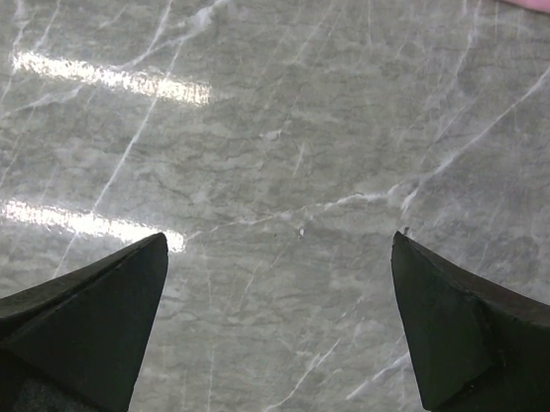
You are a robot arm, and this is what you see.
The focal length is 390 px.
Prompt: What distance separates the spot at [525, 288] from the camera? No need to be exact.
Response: 32 cm

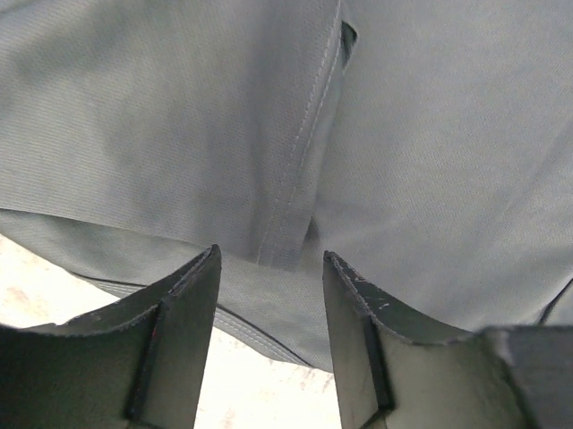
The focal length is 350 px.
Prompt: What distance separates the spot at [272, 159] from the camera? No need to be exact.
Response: 16 cm

